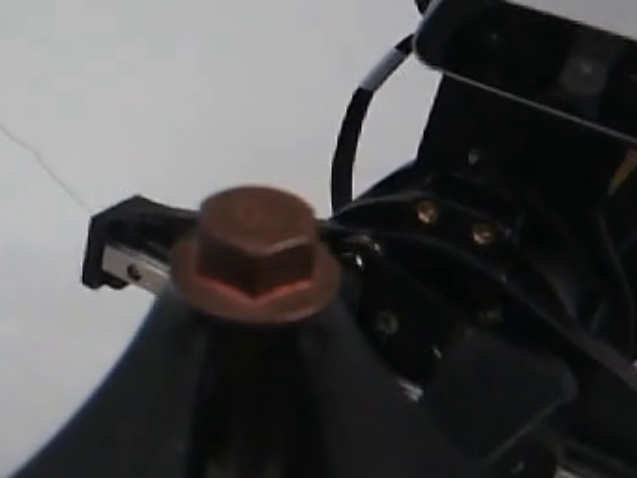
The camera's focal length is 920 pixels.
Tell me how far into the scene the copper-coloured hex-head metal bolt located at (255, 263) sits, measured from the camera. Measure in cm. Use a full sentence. The range from the camera to the copper-coloured hex-head metal bolt located at (255, 263) is 9.9 centimeters.
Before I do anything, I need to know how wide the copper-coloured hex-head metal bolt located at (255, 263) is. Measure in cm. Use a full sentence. In reality, the copper-coloured hex-head metal bolt located at (255, 263) is 1.9 centimeters wide.
